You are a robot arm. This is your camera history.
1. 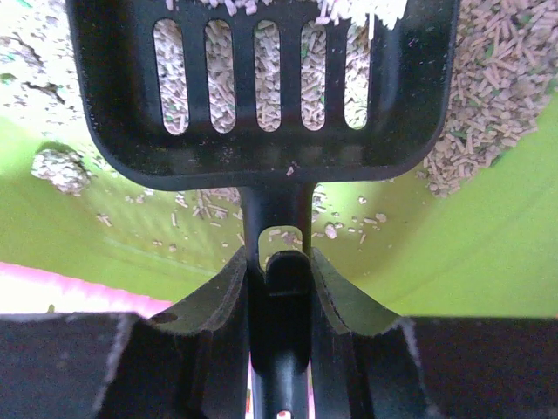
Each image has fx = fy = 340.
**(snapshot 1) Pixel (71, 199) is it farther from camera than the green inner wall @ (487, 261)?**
yes

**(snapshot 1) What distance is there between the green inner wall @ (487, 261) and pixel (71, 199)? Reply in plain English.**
Pixel (71, 199) lies at a distance from the green inner wall @ (487, 261) of about 24.8 centimeters.

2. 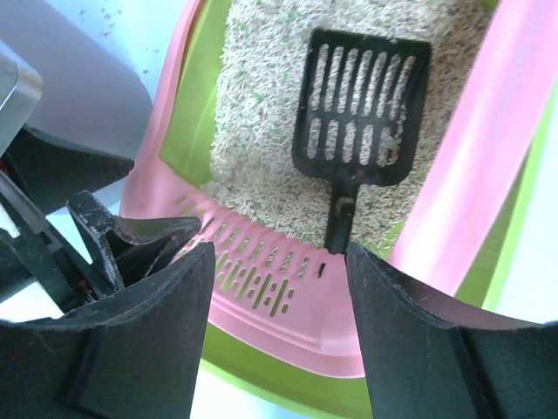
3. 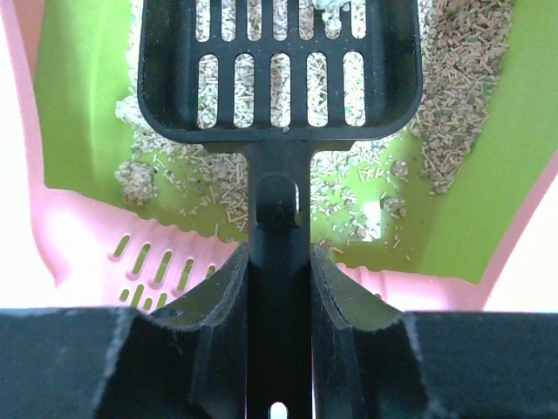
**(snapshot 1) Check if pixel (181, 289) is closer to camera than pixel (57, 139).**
no

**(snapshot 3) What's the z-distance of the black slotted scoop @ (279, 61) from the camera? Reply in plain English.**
From where the picture was taken, the black slotted scoop @ (279, 61) is about 14.8 centimeters away.

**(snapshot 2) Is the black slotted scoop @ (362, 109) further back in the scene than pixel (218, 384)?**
no

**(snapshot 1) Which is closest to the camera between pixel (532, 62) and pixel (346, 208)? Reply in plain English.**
In the depth comparison of pixel (532, 62) and pixel (346, 208), the closer one is pixel (532, 62).

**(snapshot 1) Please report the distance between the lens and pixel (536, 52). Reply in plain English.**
Judging by eye, pixel (536, 52) is 12.5 centimeters from the camera.

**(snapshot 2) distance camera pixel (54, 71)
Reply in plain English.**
Pixel (54, 71) is at a depth of 28.1 centimeters.

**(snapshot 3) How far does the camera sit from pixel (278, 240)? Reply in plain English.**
Relative to the camera, pixel (278, 240) sits at a depth of 11.9 centimeters.

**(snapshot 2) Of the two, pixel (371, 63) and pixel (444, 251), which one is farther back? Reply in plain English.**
As for pixel (371, 63) and pixel (444, 251), the farther away is pixel (371, 63).

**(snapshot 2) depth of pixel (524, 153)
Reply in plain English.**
The camera sees pixel (524, 153) at a depth of 18.2 centimeters.

